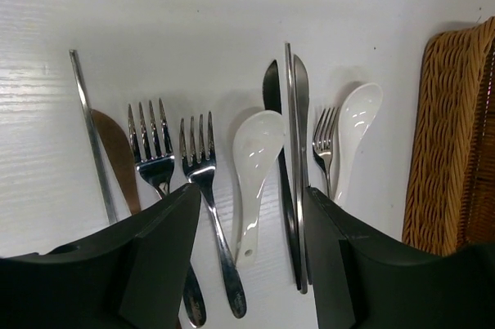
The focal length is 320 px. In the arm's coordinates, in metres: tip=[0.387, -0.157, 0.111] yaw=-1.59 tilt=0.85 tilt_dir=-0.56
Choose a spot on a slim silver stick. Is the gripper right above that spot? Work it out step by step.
Slim silver stick: pixel (92, 131)
Spot straight below the gripper: (187, 158)
Gap right in the image: about -0.059 m
Gap up in the image: about 0.022 m
Image right, in the arm's axes = (cos(yaw), sin(yaw)) = (cos(-1.59), sin(-1.59)) = (-0.019, -1.000)
Image up, in the arm's axes = (-sin(yaw), cos(yaw)) = (1.000, -0.019)
Move = gap right * image right + gap up * image up = -0.059 * (-0.019, -1.000) + 0.022 * (1.000, -0.019) = (0.023, 0.059) m
New position = tip + move = (0.387, -0.157) + (0.023, 0.059) = (0.410, -0.098) m
Length of the move = sqrt(0.023^2 + 0.059^2) = 0.063 m
Lined up (within 0.02 m)? 0.063 >= 0.02, so no
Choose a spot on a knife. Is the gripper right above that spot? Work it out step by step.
Knife: pixel (272, 82)
Spot straight below the gripper: (187, 158)
Gap right in the image: about 0.069 m
Gap up in the image: about 0.055 m
Image right, in the arm's axes = (cos(yaw), sin(yaw)) = (cos(-1.59), sin(-1.59)) = (-0.019, -1.000)
Image up, in the arm's axes = (-sin(yaw), cos(yaw)) = (1.000, -0.019)
Move = gap right * image right + gap up * image up = 0.069 * (-0.019, -1.000) + 0.055 * (1.000, -0.019) = (0.054, -0.070) m
New position = tip + move = (0.387, -0.157) + (0.054, -0.070) = (0.441, -0.227) m
Length of the move = sqrt(0.054^2 + (-0.070)^2) = 0.088 m
Lined up (within 0.02 m)? 0.088 >= 0.02, so no
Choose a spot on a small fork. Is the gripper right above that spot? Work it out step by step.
Small fork: pixel (199, 166)
Spot straight below the gripper: (187, 158)
Gap right in the image: about 0.009 m
Gap up in the image: about -0.007 m
Image right, in the arm's axes = (cos(yaw), sin(yaw)) = (cos(-1.59), sin(-1.59)) = (-0.019, -1.000)
Image up, in the arm's axes = (-sin(yaw), cos(yaw)) = (1.000, -0.019)
Move = gap right * image right + gap up * image up = 0.009 * (-0.019, -1.000) + (-0.007) * (1.000, -0.019) = (-0.007, -0.009) m
New position = tip + move = (0.387, -0.157) + (-0.007, -0.009) = (0.380, -0.166) m
Length of the move = sqrt((-0.007)^2 + (-0.009)^2) = 0.011 m
Lined up (within 0.02 m)? 0.011 < 0.02, so yes
